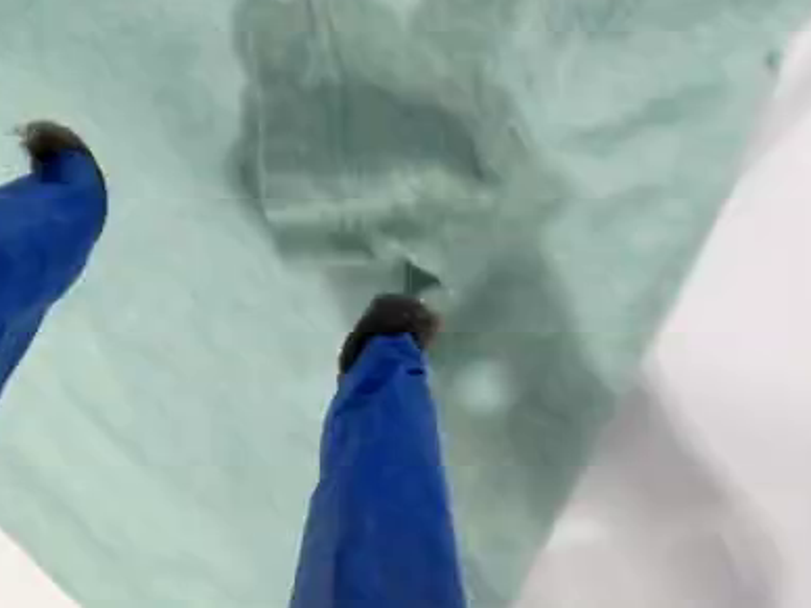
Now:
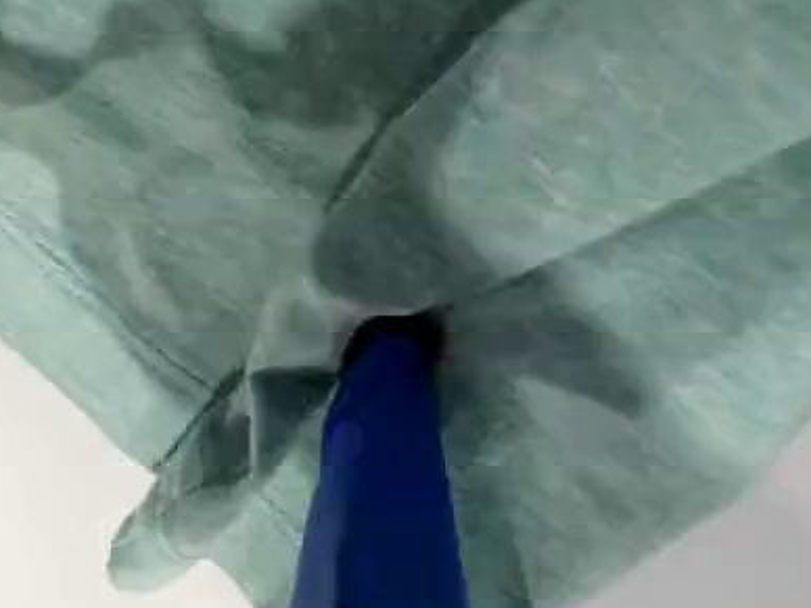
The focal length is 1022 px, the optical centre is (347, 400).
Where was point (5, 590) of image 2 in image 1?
out of view
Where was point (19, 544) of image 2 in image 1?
out of view
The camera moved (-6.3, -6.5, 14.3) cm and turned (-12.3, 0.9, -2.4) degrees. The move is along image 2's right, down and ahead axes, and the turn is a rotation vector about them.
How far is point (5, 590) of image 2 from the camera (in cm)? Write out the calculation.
Match in image 1: out of view, so can't triangulate
Depth ≈ 23.7 cm
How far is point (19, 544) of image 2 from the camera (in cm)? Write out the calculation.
Match in image 1: out of view, so can't triangulate
Depth ≈ 22.4 cm
